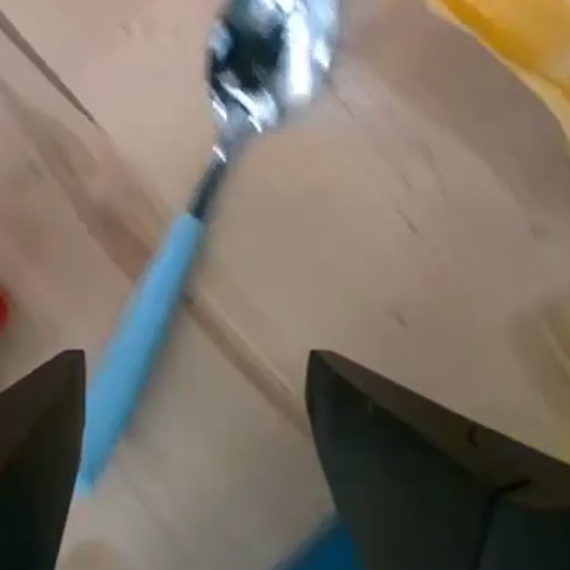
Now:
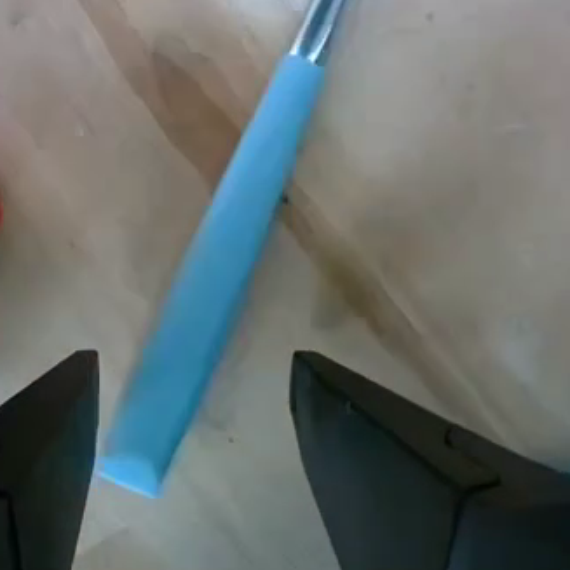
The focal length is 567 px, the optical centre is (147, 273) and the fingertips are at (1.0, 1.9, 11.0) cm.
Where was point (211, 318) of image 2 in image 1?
[136, 372]
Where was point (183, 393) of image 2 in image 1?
[115, 415]
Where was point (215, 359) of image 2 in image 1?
[139, 395]
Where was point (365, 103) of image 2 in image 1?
[235, 241]
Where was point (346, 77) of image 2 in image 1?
[222, 225]
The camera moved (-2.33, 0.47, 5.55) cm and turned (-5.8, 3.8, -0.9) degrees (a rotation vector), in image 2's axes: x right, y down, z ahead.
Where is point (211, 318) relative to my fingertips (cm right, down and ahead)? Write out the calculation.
Match in image 1: (136, 372)
Lens distortion: small
Corrected for the turn = (136, 372) rotated by (5.8, -3.8, 0.9) degrees = (98, 313)
Parallax in x = 98 − 211 = -113 px
Pixels from centre = 98 − 147 = -49 px
Depth = (focal length × move right − pixels from centre × move ahead) / parallax = (567 × (-2.33) − (-49) × 5.55) / (-113) = (-1321.11 − (-271.95)) / (-113) = -1049.16 / (-113) = 9.3 cm
Right of the camera = (x − centre x) × depth / focal length = (211 − 147) × 9.3 / 567 = 1.0 cm
Down from the camera = (y − centre y) × depth / focal length = (318 − 273) × 9.3 / 567 = 0.7 cm
From the fingertips = (right, down, depth) − fingertips = (1.0, 0.7, 9.3) − (1.0, 1.9, 11.0) = (0.0, -1.2, -1.7) cm
Between the fingers? maybe
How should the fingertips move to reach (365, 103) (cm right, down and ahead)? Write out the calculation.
Match in image 1: (235, 241)
Lens distortion: small
Corrected for the turn = (235, 241) rotated by (5.8, -3.8, 0.9) degrees = (198, 184)
Parallax in x = 198 − 365 = -167 px
Pixels from centre = 198 − 147 = 51 px
Depth = (focal length × move right − pixels from centre × move ahead) / parallax = (567 × (-2.33) − 51 × 5.55) / (-167) = (-1321.11 − 283.05) / (-167) = -1604.16 / (-167) = 9.6 cm
Right of the camera = (x − centre x) × depth / focal length = (365 − 147) × 9.6 / 567 = 3.7 cm
Down from the camera = (y − centre y) × depth / focal length = (103 − 273) × 9.6 / 567 = -2.9 cm
From the fingertips = (right, down, depth) − fingertips = (3.7, -2.9, 9.6) − (1.0, 1.9, 11.0) = (2.7, -4.8, -1.4) cm
Between the fingers? no
